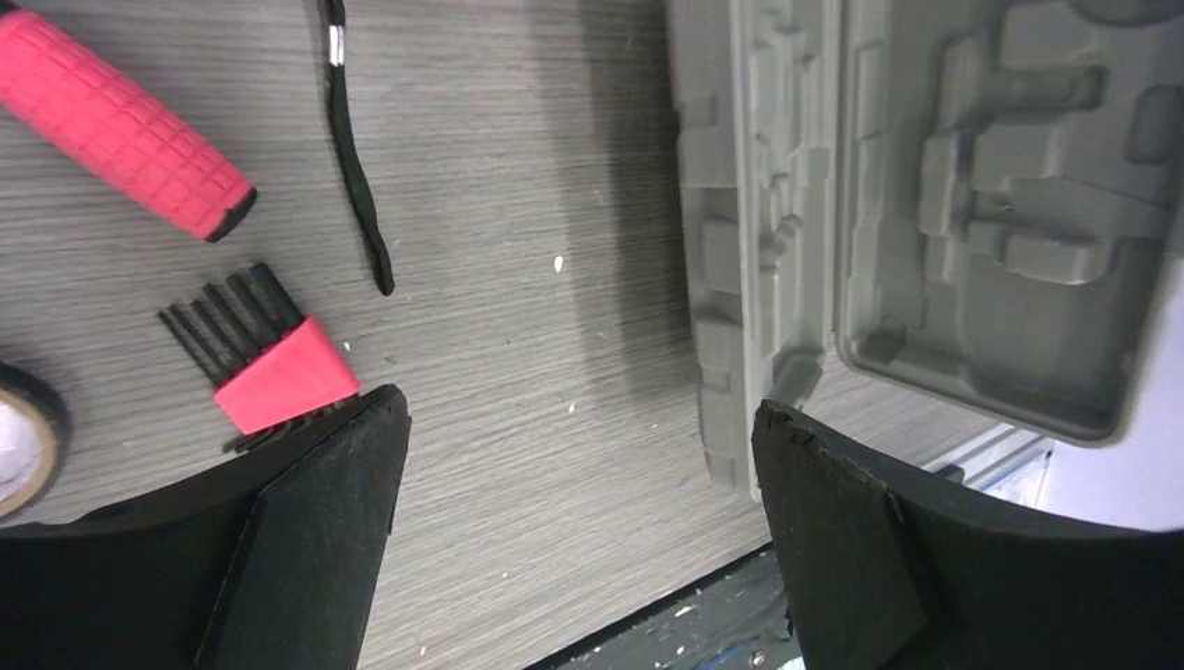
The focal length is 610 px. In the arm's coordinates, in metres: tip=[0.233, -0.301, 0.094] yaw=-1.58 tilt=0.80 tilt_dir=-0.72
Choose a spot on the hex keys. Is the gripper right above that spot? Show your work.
Hex keys: pixel (271, 362)
Where the gripper would land: (454, 333)
Error right in the picture ~ -0.059 m
Error up in the picture ~ 0.001 m
Picture right, in the arm's axes = (cos(yaw), sin(yaw)) = (cos(-1.58), sin(-1.58)) = (-0.009, -1.000)
Picture up, in the arm's axes = (-sin(yaw), cos(yaw)) = (1.000, -0.009)
Move = error right * picture right + error up * picture up = -0.059 * (-0.009, -1.000) + 0.001 * (1.000, -0.009) = (0.002, 0.059) m
Goal = tip + move = (0.233, -0.301) + (0.002, 0.059) = (0.235, -0.242) m
Length of the move = sqrt(0.002**2 + 0.059**2) = 0.059 m
Lined up (within 0.02 m)? 0.059 >= 0.02, so no
